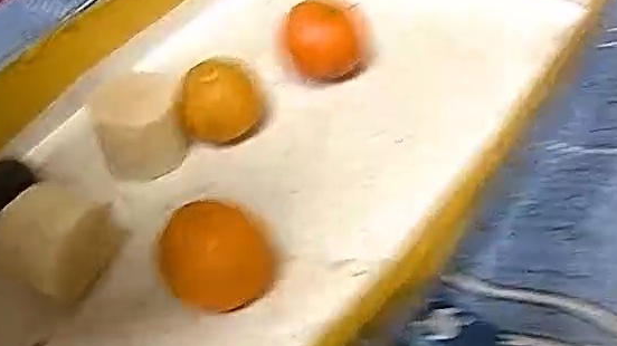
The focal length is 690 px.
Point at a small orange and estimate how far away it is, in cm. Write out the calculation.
Position in the image: (212, 253)
Edge pixels: (187, 203), (239, 307)
Apparent size = √((239 - 187)² + (307 - 203)²) = 116 px
True size ≈ 3.5 cm
Distance = focal length × true size / apparent size = 690 × 3.5 / 116 = 20.8 cm
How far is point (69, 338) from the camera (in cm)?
21.5
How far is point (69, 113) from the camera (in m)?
0.295
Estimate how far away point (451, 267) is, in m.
0.204
